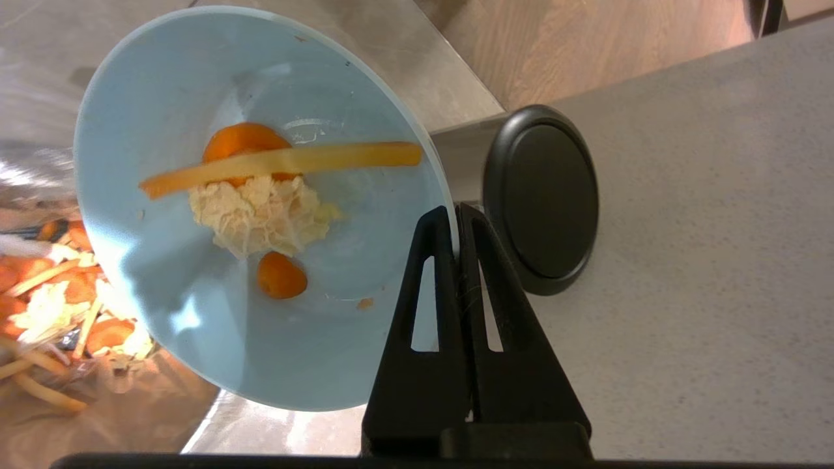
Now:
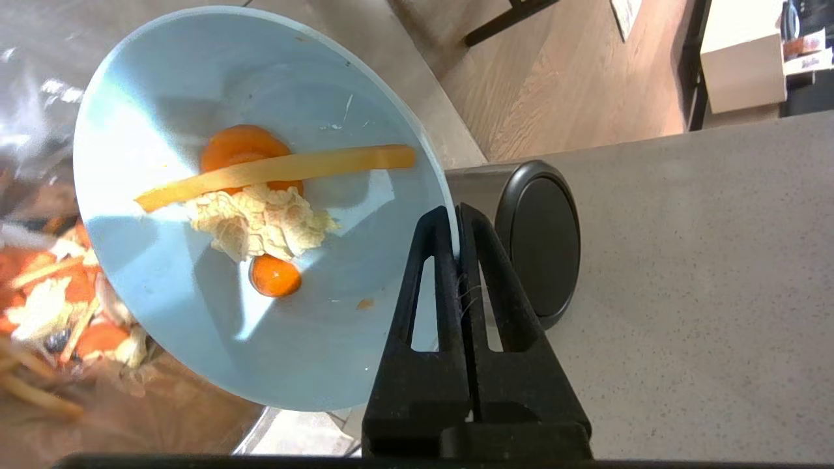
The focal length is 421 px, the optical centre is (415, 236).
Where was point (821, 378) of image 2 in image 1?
out of view
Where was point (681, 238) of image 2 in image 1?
[717, 175]
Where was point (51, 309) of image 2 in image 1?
[52, 312]
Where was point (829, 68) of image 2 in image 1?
out of view
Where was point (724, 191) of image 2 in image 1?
[772, 113]
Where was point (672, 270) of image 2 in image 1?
[707, 213]
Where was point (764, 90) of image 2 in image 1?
out of view
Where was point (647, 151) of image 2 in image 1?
[680, 77]
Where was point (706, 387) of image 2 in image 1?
[744, 347]
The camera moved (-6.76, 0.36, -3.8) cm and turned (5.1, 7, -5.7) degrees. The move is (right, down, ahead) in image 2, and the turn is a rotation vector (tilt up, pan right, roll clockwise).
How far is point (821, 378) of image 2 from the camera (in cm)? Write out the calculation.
Match in image 1: out of view, so can't triangulate
Depth ≈ 39.7 cm
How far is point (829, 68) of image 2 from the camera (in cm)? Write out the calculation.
Match in image 1: out of view, so can't triangulate
Depth ≈ 219.6 cm
